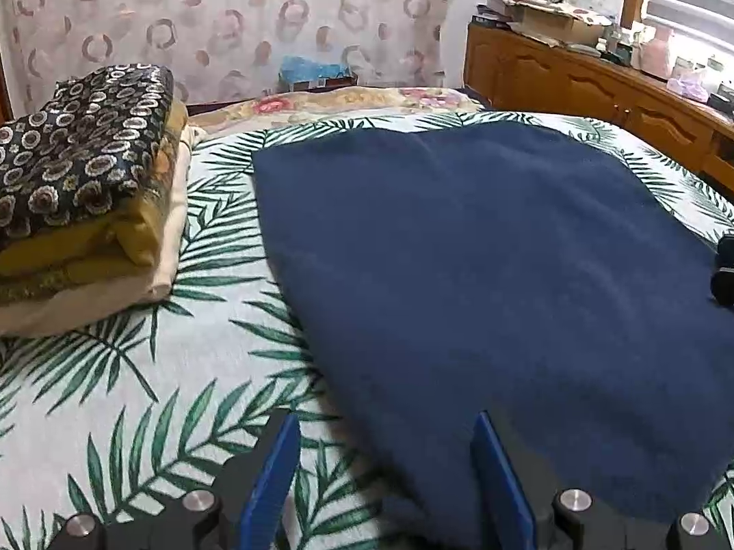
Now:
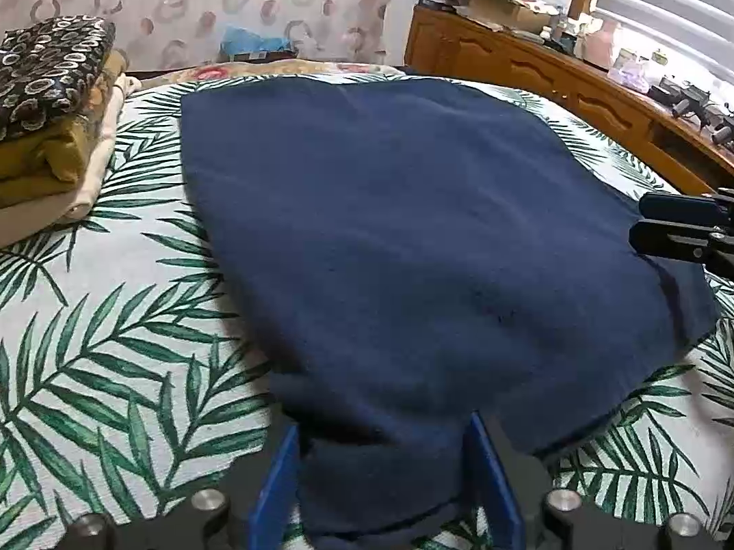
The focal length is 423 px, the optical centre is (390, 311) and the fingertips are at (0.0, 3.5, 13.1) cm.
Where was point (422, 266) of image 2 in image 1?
[520, 363]
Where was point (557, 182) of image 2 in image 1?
[648, 242]
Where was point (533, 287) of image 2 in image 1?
[632, 376]
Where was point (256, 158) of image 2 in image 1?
[341, 232]
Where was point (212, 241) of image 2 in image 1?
[305, 332]
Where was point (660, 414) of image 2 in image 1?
out of view
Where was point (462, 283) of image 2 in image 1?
[561, 380]
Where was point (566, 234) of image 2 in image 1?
[659, 305]
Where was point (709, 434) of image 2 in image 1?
out of view
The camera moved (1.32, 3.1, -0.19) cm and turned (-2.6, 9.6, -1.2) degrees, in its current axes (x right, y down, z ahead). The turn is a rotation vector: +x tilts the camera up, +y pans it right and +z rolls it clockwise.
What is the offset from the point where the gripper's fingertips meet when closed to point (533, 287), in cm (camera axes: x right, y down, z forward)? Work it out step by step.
Match in image 1: (632, 376)
Lens distortion: too large to triangulate
Depth by eye: about 15.5 cm
Right of the camera: about 5.4 cm
Down from the camera: about -0.9 cm
Offset = (right, down, depth) - fingertips = (5.4, -0.9, 15.5) - (0.0, 3.5, 13.1) = (5.4, -4.4, 2.4) cm
Between the fingers? no
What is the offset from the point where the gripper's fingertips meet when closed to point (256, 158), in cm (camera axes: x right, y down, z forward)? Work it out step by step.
Match in image 1: (341, 232)
Lens distortion: too large to triangulate
Depth by eye: about 21.4 cm
Right of the camera: about -7.4 cm
Down from the camera: about -8.5 cm
Offset = (right, down, depth) - fingertips = (-7.4, -8.5, 21.4) - (0.0, 3.5, 13.1) = (-7.4, -12.0, 8.3) cm
Between the fingers? no
